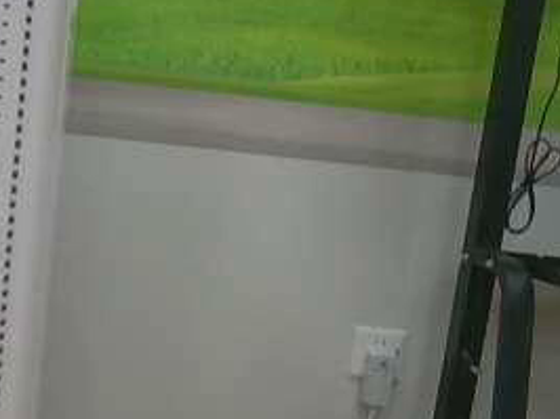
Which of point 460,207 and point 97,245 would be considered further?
point 460,207

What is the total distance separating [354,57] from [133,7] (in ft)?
1.129

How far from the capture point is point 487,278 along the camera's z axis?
1.225 m

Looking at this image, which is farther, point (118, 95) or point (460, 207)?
point (460, 207)

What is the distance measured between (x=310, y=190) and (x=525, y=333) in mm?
392

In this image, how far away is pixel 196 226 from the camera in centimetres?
128.8

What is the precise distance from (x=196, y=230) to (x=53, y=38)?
58.3 cm

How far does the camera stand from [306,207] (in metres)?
1.316

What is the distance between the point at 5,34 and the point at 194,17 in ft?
1.866

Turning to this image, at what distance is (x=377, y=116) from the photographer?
4.345ft

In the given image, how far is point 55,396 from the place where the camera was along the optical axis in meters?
1.263

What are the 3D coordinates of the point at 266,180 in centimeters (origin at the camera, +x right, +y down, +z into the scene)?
(-2.4, -4.4, 130.1)

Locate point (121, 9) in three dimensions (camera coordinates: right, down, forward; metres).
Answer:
(-0.239, -0.297, 1.240)

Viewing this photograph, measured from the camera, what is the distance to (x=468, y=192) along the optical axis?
1363mm

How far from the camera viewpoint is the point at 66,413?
1.274 meters

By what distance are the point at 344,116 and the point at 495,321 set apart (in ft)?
1.365

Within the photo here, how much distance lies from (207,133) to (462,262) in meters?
0.425

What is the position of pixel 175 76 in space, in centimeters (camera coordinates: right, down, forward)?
(-16.0, -20.0, 126.3)

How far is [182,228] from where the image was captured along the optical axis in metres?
1.284

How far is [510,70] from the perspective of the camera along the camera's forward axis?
1.215 m
